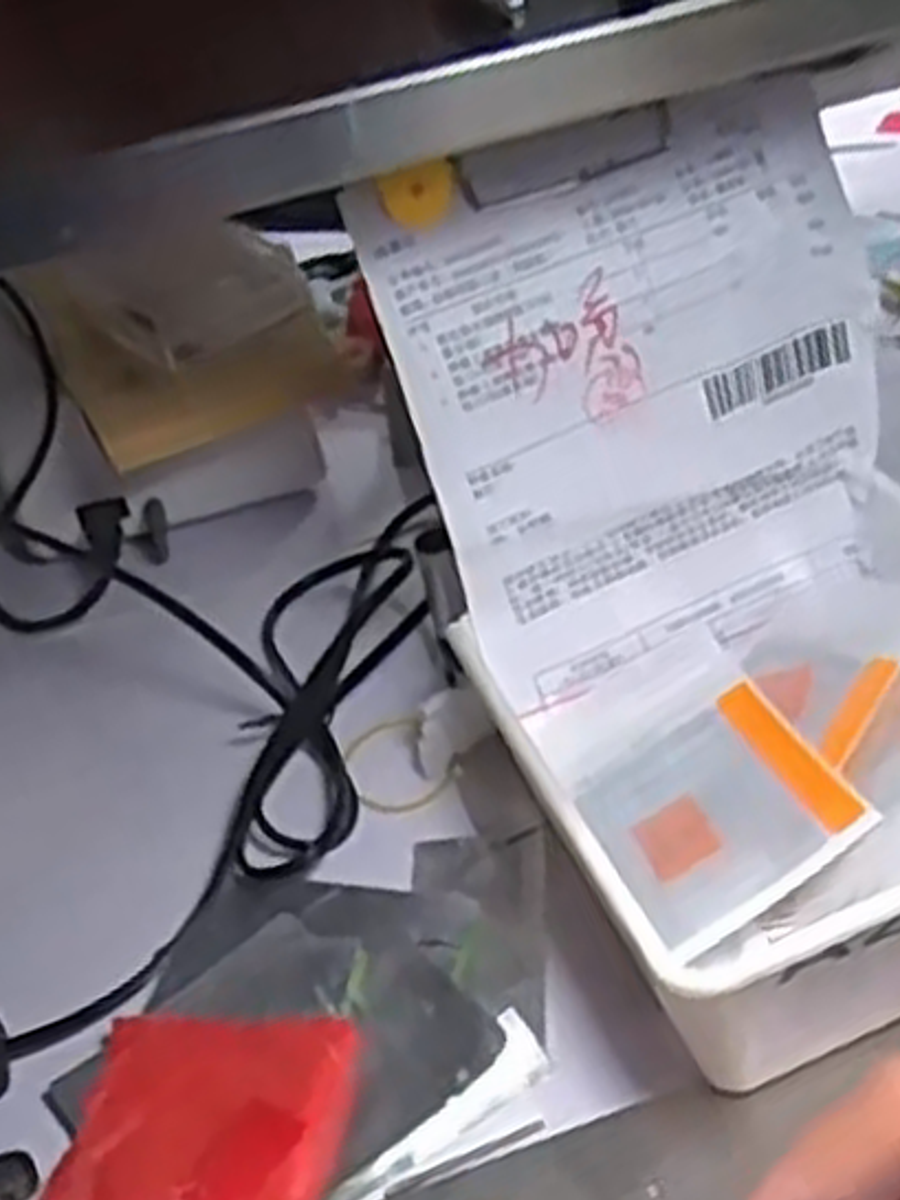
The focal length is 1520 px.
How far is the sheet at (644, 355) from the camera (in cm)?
48.1
